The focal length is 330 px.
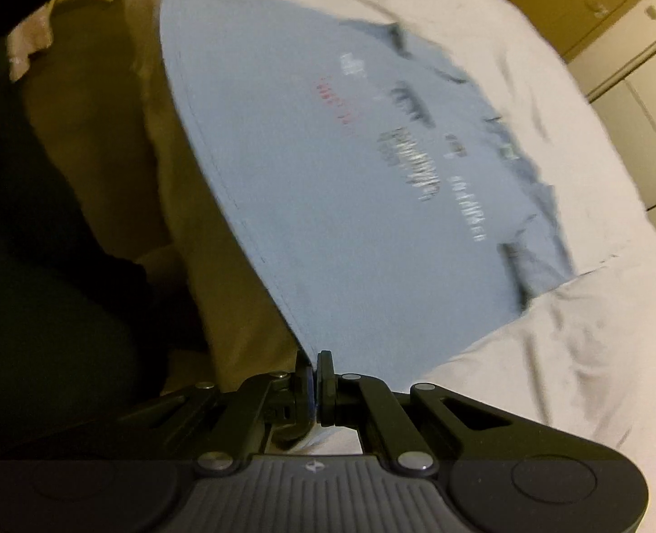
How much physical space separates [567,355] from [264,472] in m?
0.533

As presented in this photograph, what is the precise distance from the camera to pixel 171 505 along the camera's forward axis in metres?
0.040

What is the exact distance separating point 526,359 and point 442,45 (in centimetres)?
60.0

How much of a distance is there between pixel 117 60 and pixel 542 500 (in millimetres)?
1431

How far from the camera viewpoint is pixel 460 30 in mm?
632

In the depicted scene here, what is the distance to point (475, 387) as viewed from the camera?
0.345 m

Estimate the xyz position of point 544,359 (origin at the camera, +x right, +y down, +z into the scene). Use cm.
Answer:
(31.6, 12.8, 40.5)

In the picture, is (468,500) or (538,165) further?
(538,165)

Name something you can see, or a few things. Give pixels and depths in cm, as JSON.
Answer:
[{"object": "white bedding", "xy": [568, 341], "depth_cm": 42.5}]

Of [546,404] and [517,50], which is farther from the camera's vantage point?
[517,50]

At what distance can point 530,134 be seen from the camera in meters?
0.577

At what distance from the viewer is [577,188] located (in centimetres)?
60.4

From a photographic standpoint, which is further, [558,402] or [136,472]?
[558,402]

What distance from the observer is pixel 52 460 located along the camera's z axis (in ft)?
0.133

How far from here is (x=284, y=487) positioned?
0.159 ft

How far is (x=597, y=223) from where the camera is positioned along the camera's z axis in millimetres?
602

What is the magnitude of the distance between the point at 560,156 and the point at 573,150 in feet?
0.395

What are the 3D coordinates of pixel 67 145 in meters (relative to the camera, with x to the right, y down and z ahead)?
(-0.794, -0.394, 0.768)
